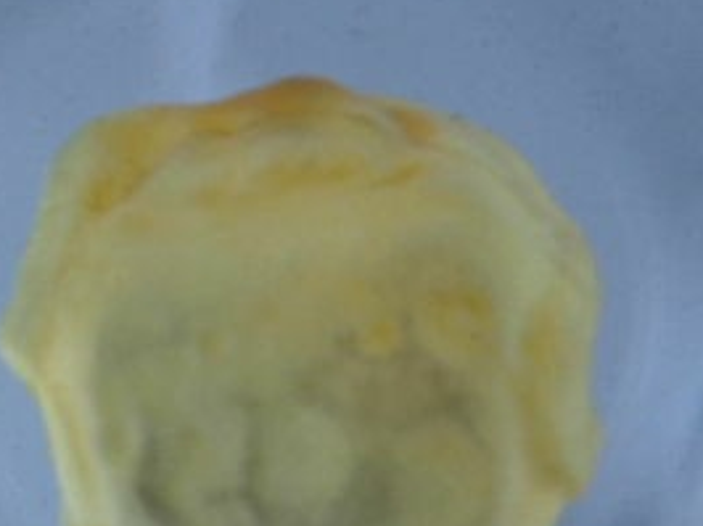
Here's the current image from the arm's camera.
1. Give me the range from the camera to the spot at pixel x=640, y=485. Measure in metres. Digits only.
0.226
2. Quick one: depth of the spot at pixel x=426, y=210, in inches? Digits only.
5.8
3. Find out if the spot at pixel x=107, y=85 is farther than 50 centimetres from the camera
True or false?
false
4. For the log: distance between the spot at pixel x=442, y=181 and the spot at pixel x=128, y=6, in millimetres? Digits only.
67
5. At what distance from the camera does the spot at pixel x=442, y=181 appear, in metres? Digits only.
0.151
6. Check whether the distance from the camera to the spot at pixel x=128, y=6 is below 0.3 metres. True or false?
true
